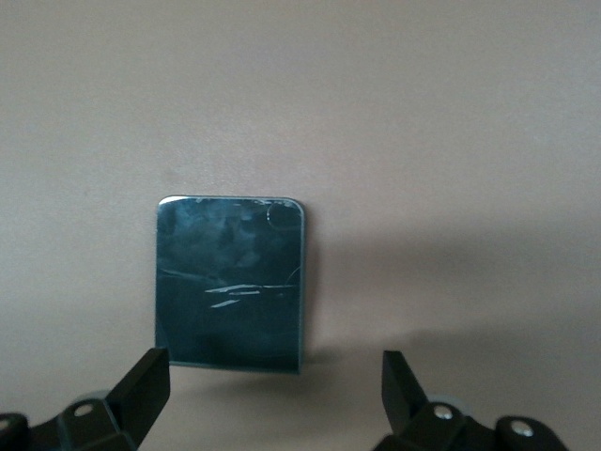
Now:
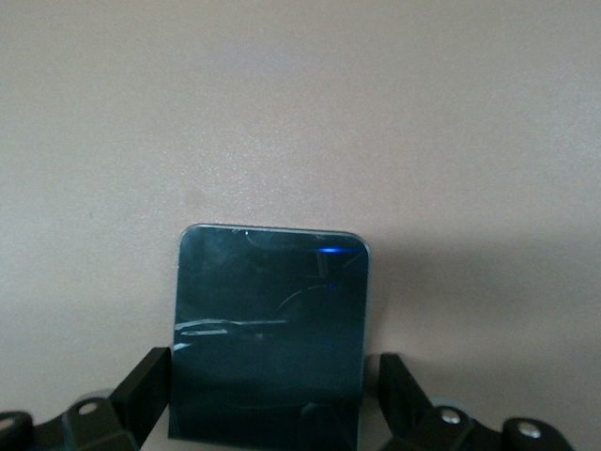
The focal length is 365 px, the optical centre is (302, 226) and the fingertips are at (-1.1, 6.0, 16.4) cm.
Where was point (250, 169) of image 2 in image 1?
[212, 151]
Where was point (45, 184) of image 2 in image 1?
[46, 170]
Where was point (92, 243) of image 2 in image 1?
[88, 217]
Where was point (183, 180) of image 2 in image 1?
[159, 162]
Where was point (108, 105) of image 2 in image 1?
[94, 103]
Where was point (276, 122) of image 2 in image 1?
[231, 113]
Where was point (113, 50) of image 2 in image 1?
[96, 57]
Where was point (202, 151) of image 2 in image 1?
[173, 138]
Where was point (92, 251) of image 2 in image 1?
[88, 223]
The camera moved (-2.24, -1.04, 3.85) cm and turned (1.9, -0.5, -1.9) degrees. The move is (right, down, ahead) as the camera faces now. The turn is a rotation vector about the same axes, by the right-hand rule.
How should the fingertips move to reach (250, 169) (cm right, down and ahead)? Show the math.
Match in image 1: (212, 151)
Lens distortion: small
Corrected for the turn = (212, 151) rotated by (-1.9, 0.5, 1.9) degrees = (218, 161)
Disparity in x = 218 - 250 = -32 px
Pixels from centre = 218 - 302 = -84 px
Depth = (focal length * move right - pixels from centre * move ahead) / disparity = (365 * (-2.24) - (-84) * 3.85) / (-32) = (-817.6 - (-323.4)) / (-32) = -494.2 / (-32) = 15.4 cm
Right of the camera = (x - centre x) * depth / focal length = (250 - 302) * 15.4 / 365 = -2.2 cm
Down from the camera = (y - centre y) * depth / focal length = (169 - 226) * 15.4 / 365 = -2.4 cm
From the fingertips = (right, down, depth) - fingertips = (-2.2, -2.4, 15.4) - (-1.1, 6.0, 16.4) = (-1.1, -8.4, -1.0) cm
Would closing now pinch that exact spot? no
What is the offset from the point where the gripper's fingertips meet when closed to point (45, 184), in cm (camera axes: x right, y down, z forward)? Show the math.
Match in image 1: (46, 170)
Lens distortion: small, but there's too little parallax to triangulate reliably
Depth by eye ≈ 16.5 cm
Right of the camera ≈ -11.8 cm
Down from the camera ≈ -1.9 cm
From the fingertips = (right, down, depth) - fingertips = (-11.8, -1.9, 16.5) - (-1.1, 6.0, 16.4) = (-10.7, -7.9, 0.1) cm
Would closing now pinch that exact spot? no
